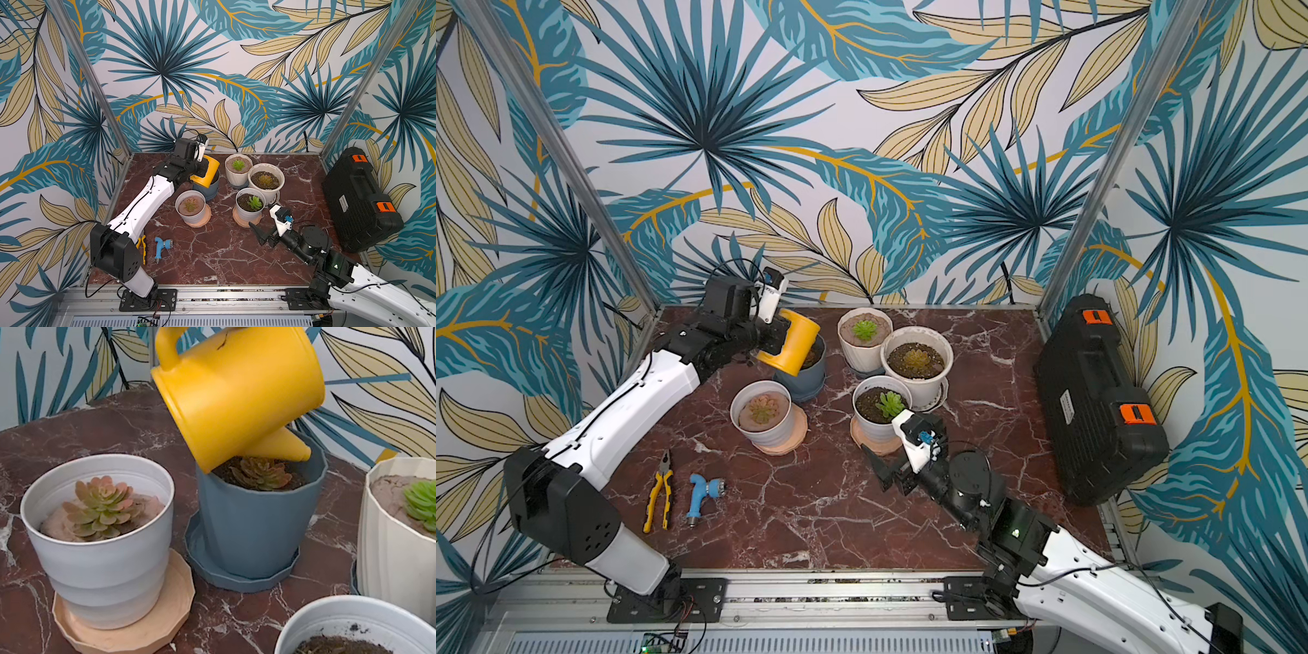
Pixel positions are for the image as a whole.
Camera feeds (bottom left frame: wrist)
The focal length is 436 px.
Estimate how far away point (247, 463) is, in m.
0.42
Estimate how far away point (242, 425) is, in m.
0.35
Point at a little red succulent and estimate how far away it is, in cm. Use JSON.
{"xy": [258, 472], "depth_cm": 42.5}
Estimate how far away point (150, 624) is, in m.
0.41
